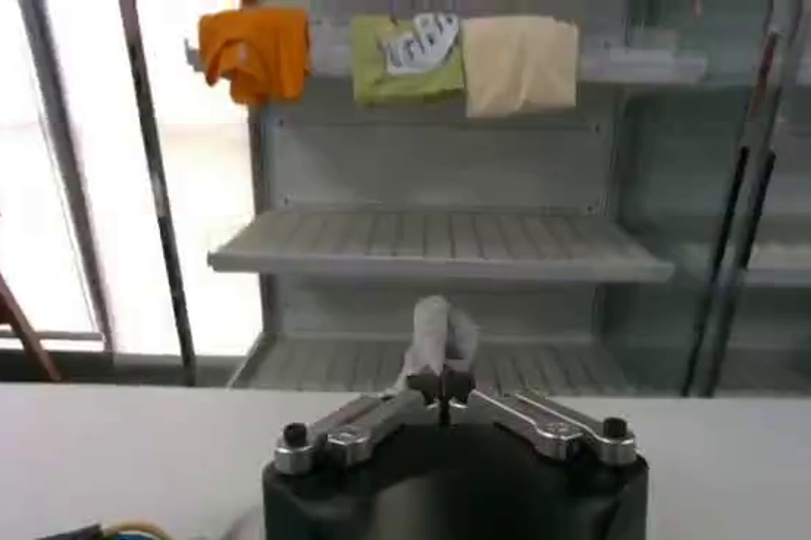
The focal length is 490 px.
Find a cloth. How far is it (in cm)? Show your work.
Pixel: (520, 49)
Endpoints: (465, 66), (576, 66)
Size in the image = 576 - 465 = 111 px
Physical size ≈ 18.9 cm
Depth = focal length * physical size / size in the image = 490 * 18.9 / 111 = 83.4 cm
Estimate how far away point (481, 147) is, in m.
1.229
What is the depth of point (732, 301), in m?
0.846
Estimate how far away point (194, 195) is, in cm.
150.9
